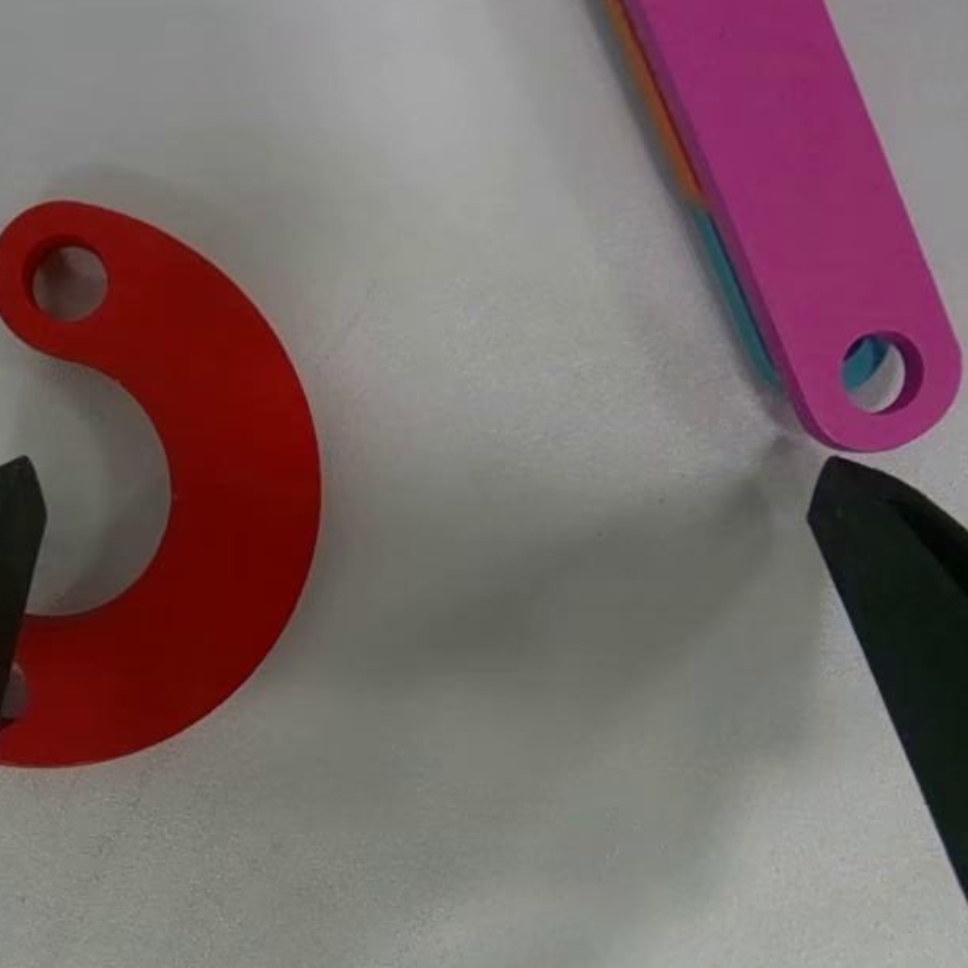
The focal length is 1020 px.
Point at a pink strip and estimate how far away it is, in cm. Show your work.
Pixel: (801, 213)
Endpoints: (713, 226), (886, 157)
Size in pixels = √((886 - 713)² + (226 - 157)²) = 186 px
Actual size ≈ 2.1 cm
Depth = focal length × actual size / size in pixels = 1020 × 2.1 / 186 = 11.5 cm
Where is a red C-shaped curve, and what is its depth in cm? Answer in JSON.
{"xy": [216, 479], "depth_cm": 12.4}
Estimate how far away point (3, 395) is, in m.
0.128
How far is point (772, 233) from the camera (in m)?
0.118
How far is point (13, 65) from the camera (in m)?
0.125
